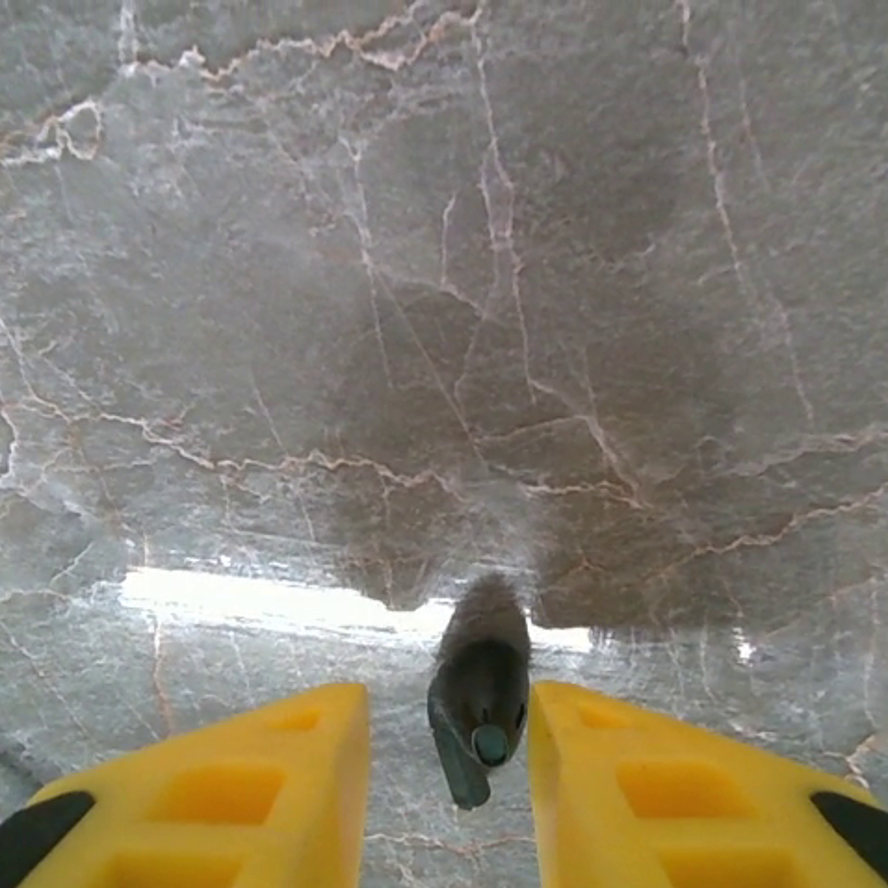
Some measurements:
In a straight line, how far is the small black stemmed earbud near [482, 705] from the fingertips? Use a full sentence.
The gap from the gripper tips to the small black stemmed earbud near [482, 705] is around 4 mm.
